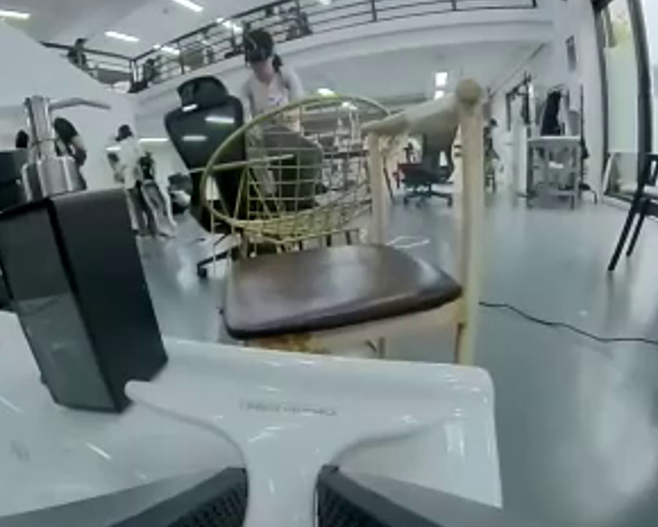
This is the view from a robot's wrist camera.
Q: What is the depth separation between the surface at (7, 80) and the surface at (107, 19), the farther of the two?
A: 2.79 metres
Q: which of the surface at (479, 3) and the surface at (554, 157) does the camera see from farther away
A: the surface at (479, 3)
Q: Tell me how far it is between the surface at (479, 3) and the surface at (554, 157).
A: 2.95 metres
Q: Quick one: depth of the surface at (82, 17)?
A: 5.07 metres
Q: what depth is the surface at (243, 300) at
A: 0.50 metres
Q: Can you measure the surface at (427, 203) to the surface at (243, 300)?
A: 4.44 metres
